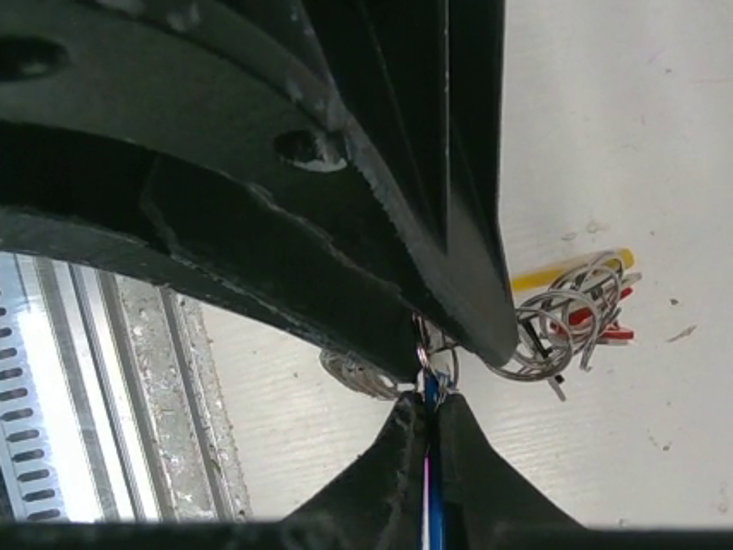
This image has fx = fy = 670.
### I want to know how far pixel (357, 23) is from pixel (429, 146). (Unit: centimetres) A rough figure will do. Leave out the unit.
2

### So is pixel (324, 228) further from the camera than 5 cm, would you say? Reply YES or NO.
YES

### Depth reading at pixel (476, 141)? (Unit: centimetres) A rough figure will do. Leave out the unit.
13

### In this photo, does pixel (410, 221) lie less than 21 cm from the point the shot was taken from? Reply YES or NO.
YES

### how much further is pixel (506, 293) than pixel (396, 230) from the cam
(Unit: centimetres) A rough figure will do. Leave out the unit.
4

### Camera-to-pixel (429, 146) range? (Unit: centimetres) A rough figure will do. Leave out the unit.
11

